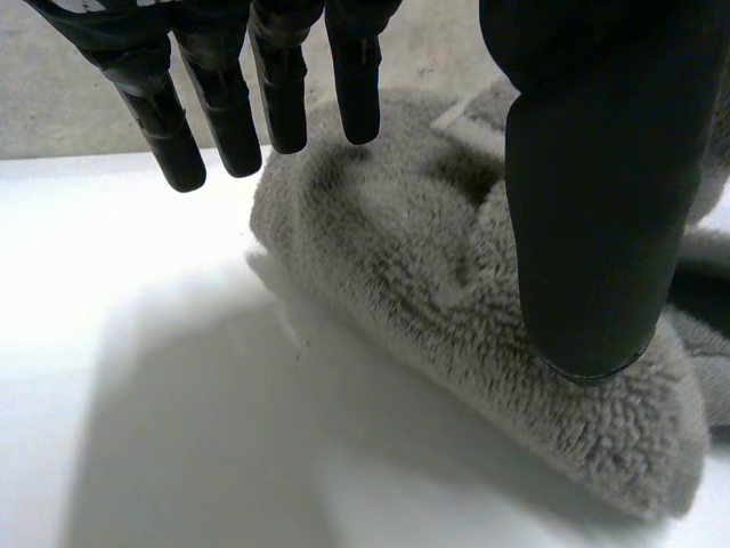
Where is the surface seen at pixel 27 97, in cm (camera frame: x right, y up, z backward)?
(-41.6, 22.2, -54.7)

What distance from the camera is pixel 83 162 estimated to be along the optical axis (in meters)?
0.560

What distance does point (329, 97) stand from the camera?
2.305 feet

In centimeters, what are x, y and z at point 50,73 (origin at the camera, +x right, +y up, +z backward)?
(-38.9, 25.2, -54.7)

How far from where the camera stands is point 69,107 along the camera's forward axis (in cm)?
56.8

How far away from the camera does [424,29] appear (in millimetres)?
726

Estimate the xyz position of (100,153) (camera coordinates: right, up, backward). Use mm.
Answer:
(-358, 168, -599)

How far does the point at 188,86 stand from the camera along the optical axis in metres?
0.617

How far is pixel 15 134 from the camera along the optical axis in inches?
21.83

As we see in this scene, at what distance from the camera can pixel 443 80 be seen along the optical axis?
2.549ft

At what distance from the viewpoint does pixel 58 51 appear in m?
0.543

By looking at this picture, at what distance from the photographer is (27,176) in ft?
1.650
